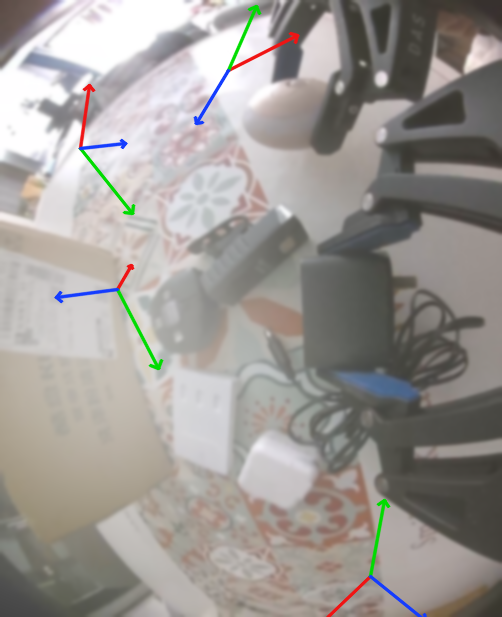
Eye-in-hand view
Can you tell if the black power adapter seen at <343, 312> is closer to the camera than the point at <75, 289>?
yep
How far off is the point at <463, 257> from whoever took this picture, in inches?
about 4.4 inches
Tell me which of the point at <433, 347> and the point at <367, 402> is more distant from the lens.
the point at <433, 347>
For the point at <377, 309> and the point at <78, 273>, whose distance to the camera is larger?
the point at <78, 273>
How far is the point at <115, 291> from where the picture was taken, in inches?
about 7.9 inches
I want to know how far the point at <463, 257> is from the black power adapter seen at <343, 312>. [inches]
about 4.2 inches
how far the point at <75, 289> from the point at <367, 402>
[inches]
about 8.5 inches
